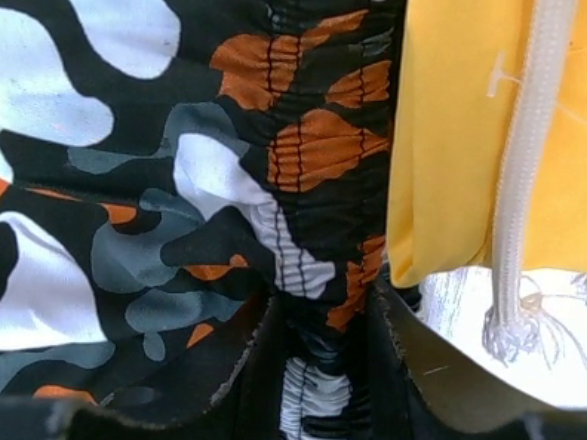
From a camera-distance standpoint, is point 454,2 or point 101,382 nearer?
point 454,2

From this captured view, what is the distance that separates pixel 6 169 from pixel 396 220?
106mm

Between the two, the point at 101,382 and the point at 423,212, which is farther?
the point at 101,382

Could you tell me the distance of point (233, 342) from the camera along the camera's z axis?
0.331 feet

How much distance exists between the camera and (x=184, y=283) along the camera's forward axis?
6.06 inches

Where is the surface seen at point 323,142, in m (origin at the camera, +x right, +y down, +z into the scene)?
(0.008, -0.018, 0.133)

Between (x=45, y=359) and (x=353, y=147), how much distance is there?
11.0 centimetres

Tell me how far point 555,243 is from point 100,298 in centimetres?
11.9

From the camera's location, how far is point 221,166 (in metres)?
0.143

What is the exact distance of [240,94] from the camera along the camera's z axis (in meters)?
0.138

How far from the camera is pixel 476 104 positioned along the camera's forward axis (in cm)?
10.6

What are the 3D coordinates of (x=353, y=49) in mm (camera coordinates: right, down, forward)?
(14, -38, 126)

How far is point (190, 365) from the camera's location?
8.9 cm

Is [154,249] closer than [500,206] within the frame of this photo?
No

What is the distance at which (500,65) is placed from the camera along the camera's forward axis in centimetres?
10.3

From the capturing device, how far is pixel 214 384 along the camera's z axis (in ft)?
0.262

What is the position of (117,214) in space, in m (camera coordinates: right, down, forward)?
(-0.046, -0.002, 0.154)

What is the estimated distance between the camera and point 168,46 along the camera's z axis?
0.447 ft

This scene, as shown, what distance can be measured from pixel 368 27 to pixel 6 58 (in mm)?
89

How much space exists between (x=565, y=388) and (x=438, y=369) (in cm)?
10.9
